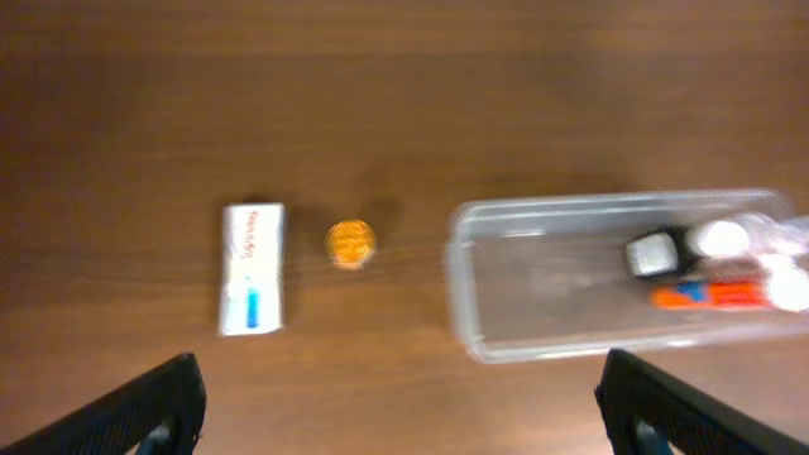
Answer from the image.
The forward offset of the small gold-lidded jar from the gripper's fingertips along the gripper's axis is 27 cm.
In the photo, the small gold-lidded jar is found to the left of the gripper.
